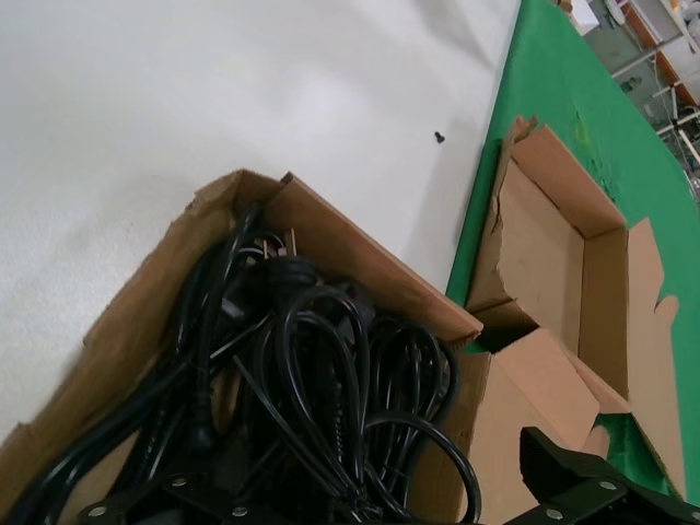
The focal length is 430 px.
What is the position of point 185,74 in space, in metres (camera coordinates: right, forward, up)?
(-0.113, 0.287, 0.129)

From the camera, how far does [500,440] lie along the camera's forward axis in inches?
12.18

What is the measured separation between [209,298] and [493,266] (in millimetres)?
228

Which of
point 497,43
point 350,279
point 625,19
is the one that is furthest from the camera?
point 625,19

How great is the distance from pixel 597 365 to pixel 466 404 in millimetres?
220

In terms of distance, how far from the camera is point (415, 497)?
275 mm

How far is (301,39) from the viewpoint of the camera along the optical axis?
1.205ft

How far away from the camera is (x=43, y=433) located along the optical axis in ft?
0.54

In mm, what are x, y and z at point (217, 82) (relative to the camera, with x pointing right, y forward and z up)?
(-95, 301, 129)

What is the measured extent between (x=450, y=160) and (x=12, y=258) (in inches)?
14.60

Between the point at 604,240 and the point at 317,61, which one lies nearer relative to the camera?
the point at 317,61

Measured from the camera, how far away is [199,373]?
0.20 meters

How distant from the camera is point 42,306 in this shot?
0.662 feet

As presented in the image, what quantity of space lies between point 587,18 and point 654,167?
1.35 m

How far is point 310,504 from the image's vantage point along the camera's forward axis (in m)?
0.20

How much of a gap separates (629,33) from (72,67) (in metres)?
5.38

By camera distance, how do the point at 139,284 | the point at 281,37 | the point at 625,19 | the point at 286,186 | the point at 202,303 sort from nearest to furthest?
the point at 139,284
the point at 202,303
the point at 286,186
the point at 281,37
the point at 625,19

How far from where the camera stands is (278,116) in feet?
1.07

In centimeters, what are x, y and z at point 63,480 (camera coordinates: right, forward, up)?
(-11.1, 16.4, -8.3)

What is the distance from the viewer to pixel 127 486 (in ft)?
0.61

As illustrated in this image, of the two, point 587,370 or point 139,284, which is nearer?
point 139,284

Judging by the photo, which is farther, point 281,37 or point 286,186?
point 281,37

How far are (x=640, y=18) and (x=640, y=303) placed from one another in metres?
5.04
